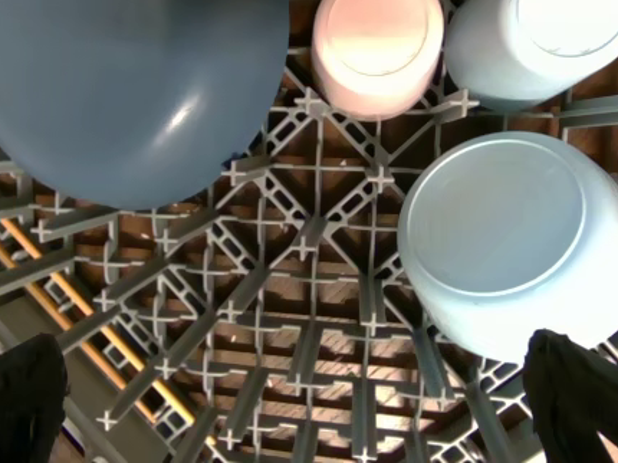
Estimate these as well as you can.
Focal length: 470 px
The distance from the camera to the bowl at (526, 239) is 20.3 centimeters.
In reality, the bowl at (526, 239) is 10.2 centimeters wide.
